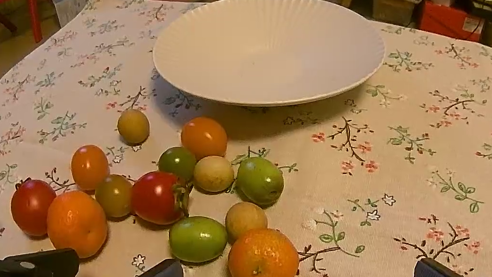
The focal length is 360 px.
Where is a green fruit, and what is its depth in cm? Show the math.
Position in the image: (196, 238)
Opposite edges: (197, 216), (197, 263)
Span in the image = 263 - 216 = 47 px
Physical span: about 2.7 cm
Depth = focal length * physical span / span in the image = 360 * 2.7 / 47 = 20.7 cm
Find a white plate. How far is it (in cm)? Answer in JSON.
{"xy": [244, 51], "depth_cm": 34.8}
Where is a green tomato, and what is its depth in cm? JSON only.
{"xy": [177, 161], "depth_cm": 23.4}
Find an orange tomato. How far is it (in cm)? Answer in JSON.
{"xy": [204, 137], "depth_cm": 24.4}
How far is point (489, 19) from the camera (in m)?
1.01
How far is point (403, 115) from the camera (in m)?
0.30
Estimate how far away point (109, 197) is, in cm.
21.4
